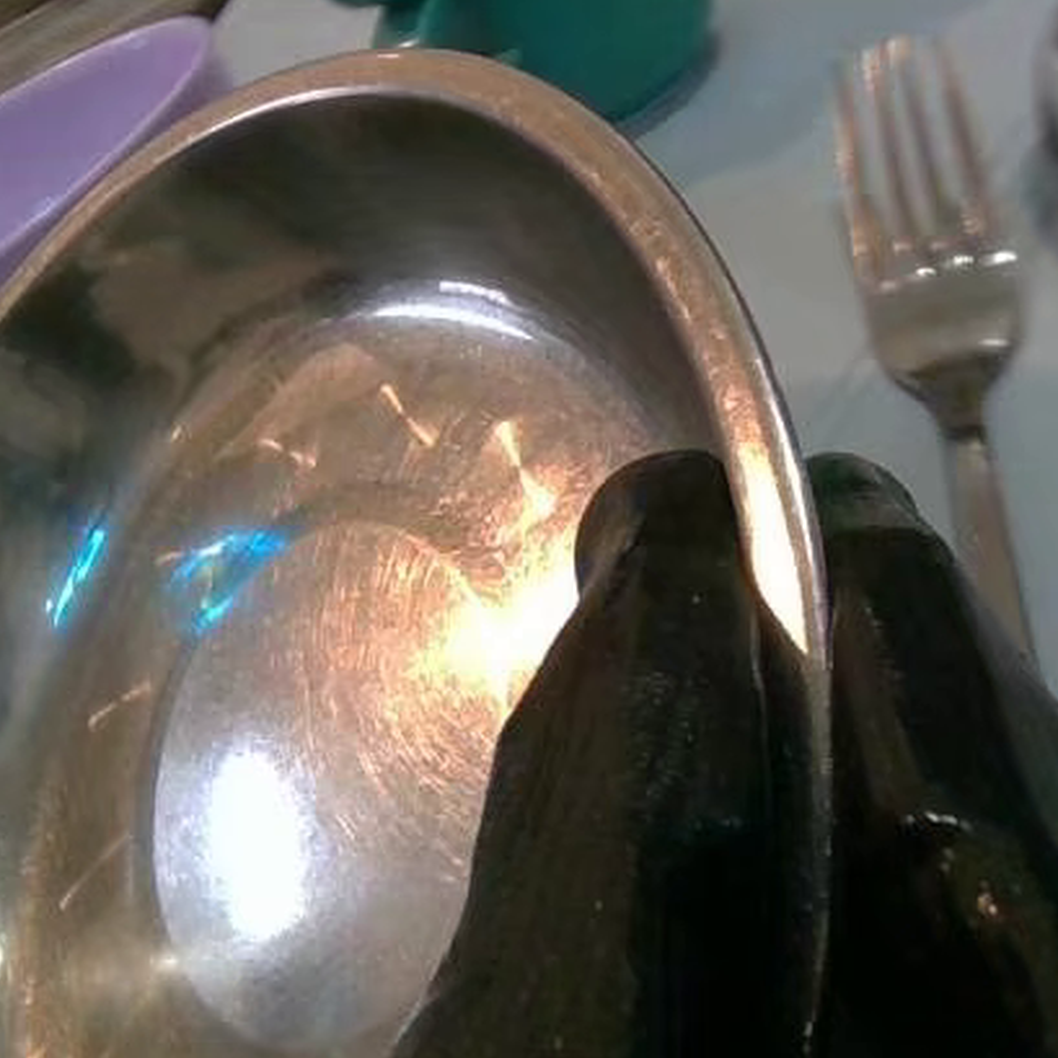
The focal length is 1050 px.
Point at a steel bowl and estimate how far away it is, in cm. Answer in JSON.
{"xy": [200, 591], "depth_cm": 16.0}
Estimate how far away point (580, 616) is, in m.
0.07
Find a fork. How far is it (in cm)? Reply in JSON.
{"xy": [937, 275], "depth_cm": 15.6}
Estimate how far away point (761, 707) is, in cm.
6.5
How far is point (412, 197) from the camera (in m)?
0.13
